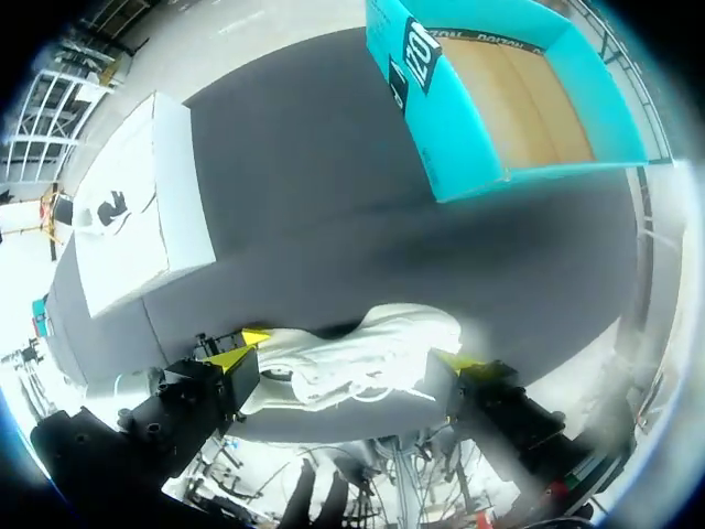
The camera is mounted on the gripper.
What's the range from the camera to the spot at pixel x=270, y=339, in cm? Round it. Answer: 29
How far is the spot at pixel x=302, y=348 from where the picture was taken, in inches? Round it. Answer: 10
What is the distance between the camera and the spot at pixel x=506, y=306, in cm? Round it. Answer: 28
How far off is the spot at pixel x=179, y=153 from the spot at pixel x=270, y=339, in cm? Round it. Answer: 31
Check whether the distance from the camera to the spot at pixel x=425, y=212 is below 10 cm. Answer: no
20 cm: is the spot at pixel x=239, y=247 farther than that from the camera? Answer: yes
